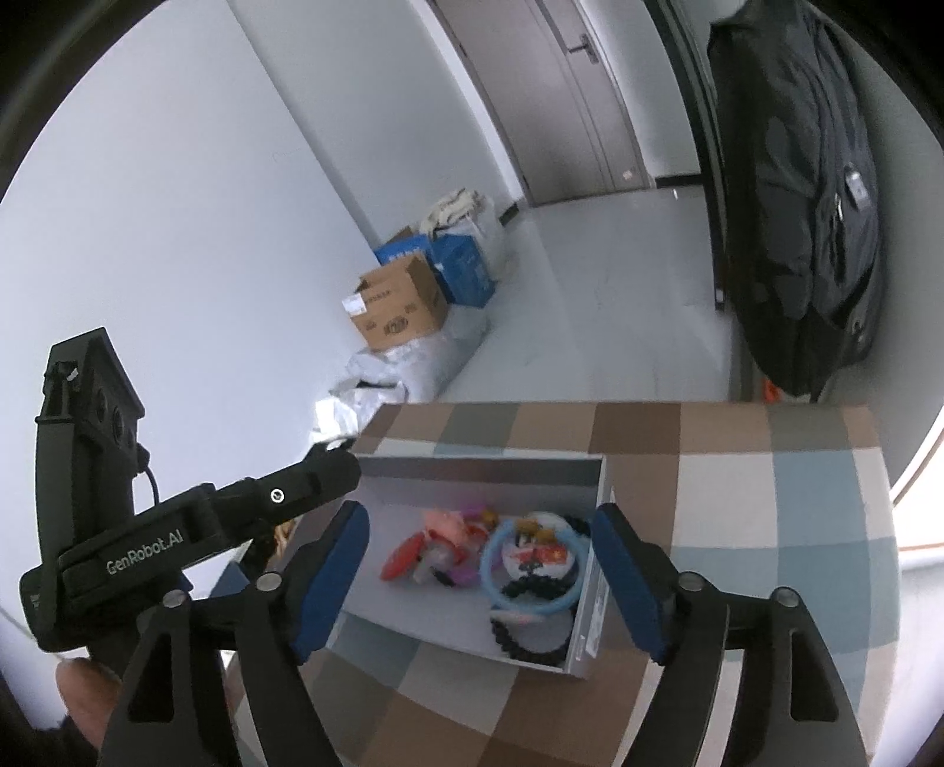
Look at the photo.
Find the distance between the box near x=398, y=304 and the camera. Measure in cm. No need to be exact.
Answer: 103 centimeters
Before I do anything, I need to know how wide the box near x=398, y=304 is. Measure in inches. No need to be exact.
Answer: 11 inches
